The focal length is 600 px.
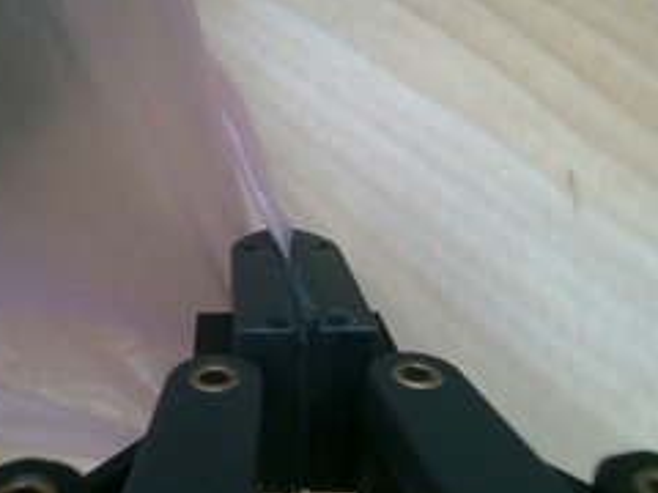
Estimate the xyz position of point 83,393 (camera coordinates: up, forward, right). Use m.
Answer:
(-0.027, 0.106, -0.046)

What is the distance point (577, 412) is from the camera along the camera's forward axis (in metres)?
0.124

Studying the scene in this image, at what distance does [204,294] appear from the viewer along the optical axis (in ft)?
0.385

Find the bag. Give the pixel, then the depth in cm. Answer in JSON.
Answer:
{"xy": [256, 198], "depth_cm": 12.9}

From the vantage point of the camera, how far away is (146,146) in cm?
13.9

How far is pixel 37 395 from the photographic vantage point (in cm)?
10.6

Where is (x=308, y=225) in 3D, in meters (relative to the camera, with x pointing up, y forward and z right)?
(0.005, 0.138, -0.005)

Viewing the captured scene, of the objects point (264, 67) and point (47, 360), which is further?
point (264, 67)

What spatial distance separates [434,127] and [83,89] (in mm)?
91

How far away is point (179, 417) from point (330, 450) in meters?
0.026

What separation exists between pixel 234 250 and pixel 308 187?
4.5 cm

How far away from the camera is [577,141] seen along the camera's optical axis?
0.146 meters

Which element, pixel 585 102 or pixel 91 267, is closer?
pixel 91 267

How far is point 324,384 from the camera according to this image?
0.259ft

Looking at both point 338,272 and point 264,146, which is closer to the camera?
point 338,272

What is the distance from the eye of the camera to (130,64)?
15.3 cm

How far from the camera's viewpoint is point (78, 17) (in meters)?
0.157
